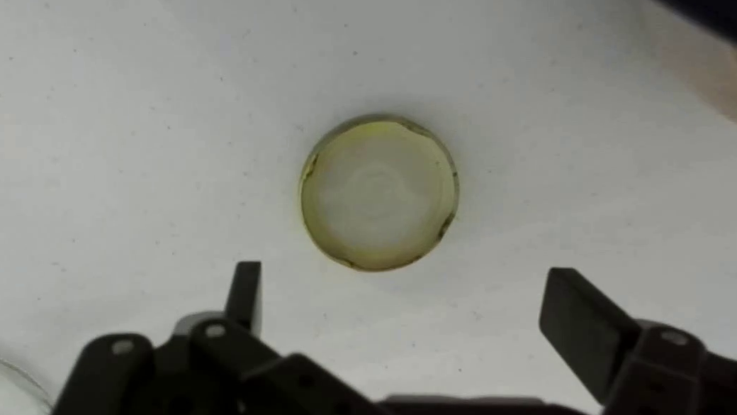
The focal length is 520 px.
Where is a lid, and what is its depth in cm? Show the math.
Location: (379, 193)
Edge pixels: (298, 192), (458, 192)
Size in the image = 458 − 298 = 160 px
Physical size ≈ 6.9 cm
Depth = focal length × physical size ÷ size in the image = 520 × 6.9 ÷ 160 = 22.4 cm
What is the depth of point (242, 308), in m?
0.13
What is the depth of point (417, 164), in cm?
22.0
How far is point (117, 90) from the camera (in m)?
0.20
